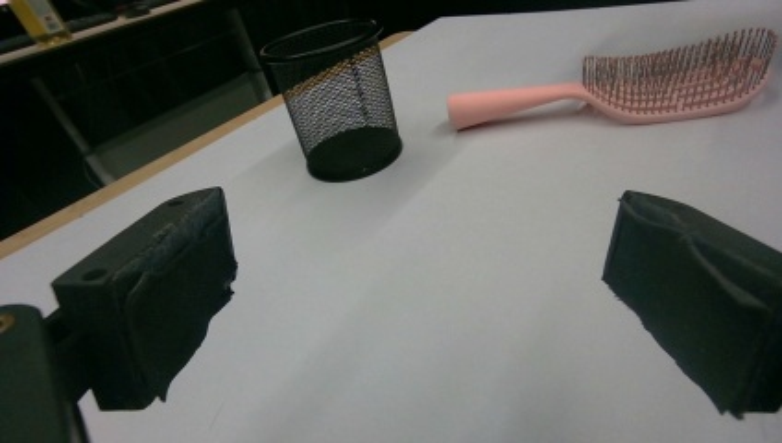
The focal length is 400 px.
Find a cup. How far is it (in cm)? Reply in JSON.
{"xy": [321, 59], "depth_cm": 25.8}
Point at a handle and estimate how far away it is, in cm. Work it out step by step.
Location: (476, 107)
Opposite edges: (448, 113), (582, 86)
Apparent size = √((582 − 448)² + (113 − 86)²) = 137 px
Physical size ≈ 10.8 cm
Distance = focal length × physical size ÷ apparent size = 400 × 10.8 ÷ 137 = 31.5 cm
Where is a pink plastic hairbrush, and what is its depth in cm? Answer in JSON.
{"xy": [696, 80], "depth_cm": 31.3}
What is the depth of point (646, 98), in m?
0.31
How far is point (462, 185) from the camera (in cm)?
28.0
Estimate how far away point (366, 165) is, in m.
0.31
